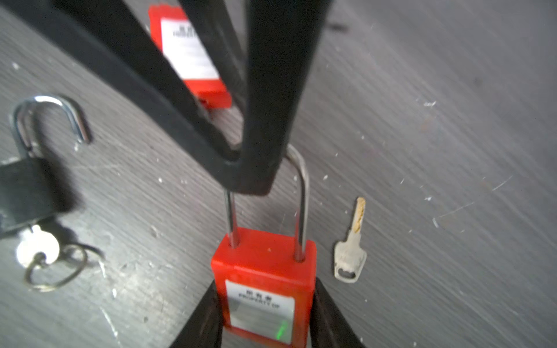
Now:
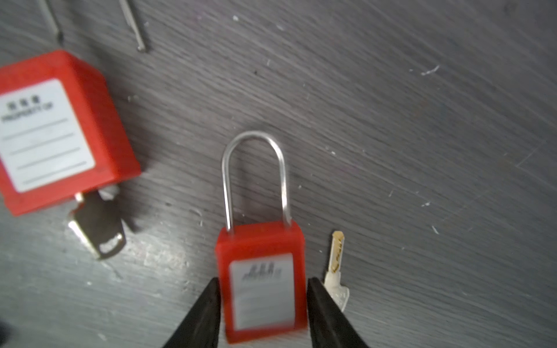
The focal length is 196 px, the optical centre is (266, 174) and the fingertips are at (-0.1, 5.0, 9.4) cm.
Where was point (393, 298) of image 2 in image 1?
[401, 277]
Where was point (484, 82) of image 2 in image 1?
[464, 122]
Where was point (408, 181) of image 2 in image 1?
[414, 175]
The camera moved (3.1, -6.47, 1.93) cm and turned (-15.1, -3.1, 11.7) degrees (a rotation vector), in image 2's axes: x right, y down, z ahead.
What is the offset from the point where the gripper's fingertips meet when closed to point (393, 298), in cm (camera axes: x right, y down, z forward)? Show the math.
Same point in image 1: (401, 277)
Lens distortion: small
Corrected for the turn = (401, 277) rotated by (15.1, 3.1, -11.7) degrees = (418, 193)
Disparity in y = 193 - 298 = -105 px
Pixels from centre = 193 - 174 = 19 px
Depth = (focal length * move down - pixels from centre * move ahead) / disparity = (196 * (-6.47) - 19 * 1.93) / (-105) = (-1268.12 - 36.67) / (-105) = -1304.79 / (-105) = 12.4 cm
Right of the camera ~ 8.1 cm
Down from the camera ~ 7.3 cm
From the fingertips = (right, down, depth) - fingertips = (8.1, 7.3, 12.4) - (-0.1, 5.0, 9.4) = (8.2, 2.3, 3.0) cm
Between the fingers? no
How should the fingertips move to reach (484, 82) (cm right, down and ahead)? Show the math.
Same point in image 1: (464, 122)
Lens distortion: small
Corrected for the turn = (464, 122) rotated by (15.1, 3.1, -11.7) degrees = (496, 4)
Disparity in y = 4 - 82 = -78 px
Pixels from centre = 4 - 174 = -170 px
Depth = (focal length * move down - pixels from centre * move ahead) / disparity = (196 * (-6.47) - (-170) * 1.93) / (-78) = (-1268.12 - (-328.1)) / (-78) = -940.02 / (-78) = 12.1 cm
Right of the camera ~ 13.5 cm
Down from the camera ~ -5.4 cm
From the fingertips = (right, down, depth) - fingertips = (13.5, -5.4, 12.1) - (-0.1, 5.0, 9.4) = (13.6, -10.4, 2.7) cm
Between the fingers? no
